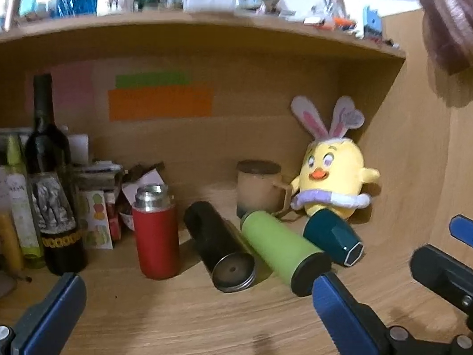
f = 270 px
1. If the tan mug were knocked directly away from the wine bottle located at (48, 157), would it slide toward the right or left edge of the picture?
Right.
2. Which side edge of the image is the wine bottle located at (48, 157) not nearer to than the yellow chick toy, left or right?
Right.
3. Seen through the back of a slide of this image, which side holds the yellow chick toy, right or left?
Left.
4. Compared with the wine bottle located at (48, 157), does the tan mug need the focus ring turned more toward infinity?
Yes.
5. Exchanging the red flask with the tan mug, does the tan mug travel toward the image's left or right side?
Left.
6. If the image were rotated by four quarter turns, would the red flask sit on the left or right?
Left.
